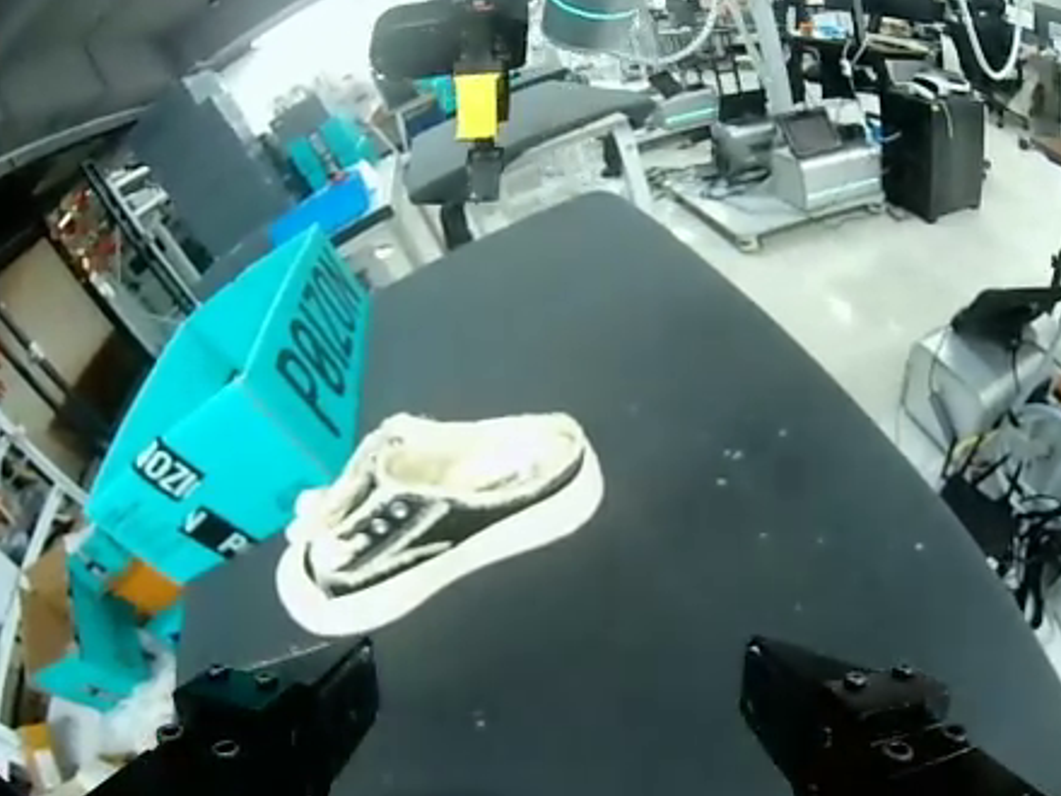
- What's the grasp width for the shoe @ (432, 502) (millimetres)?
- 115 mm
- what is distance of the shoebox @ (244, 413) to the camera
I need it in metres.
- 0.36 m
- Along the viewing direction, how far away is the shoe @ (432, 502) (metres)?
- 0.29 m
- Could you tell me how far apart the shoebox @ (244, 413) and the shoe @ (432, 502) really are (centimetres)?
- 21 cm
